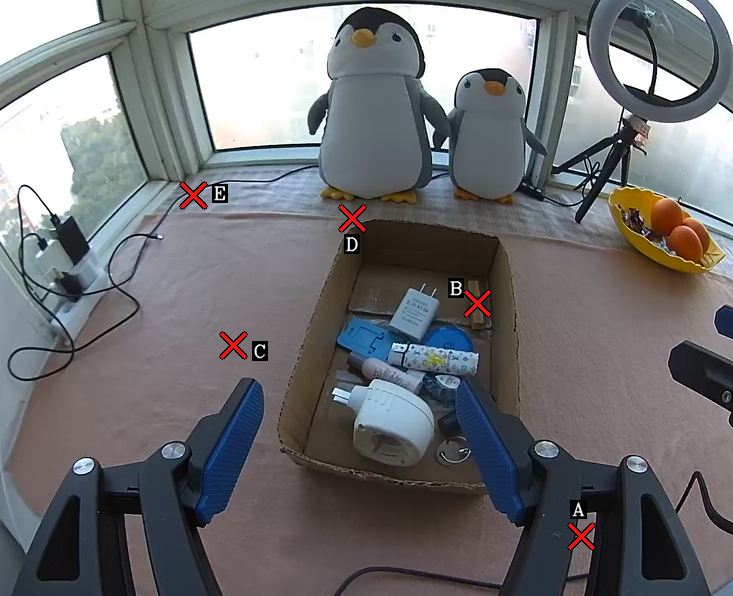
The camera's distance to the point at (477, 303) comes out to 34.3 cm.
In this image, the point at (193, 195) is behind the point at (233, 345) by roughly 22.7 cm.
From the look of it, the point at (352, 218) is 48.4 cm from the camera.
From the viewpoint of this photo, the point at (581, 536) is 19.2 cm away.
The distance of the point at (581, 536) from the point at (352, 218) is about 48.2 cm.
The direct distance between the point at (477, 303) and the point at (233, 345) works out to 26.4 cm.
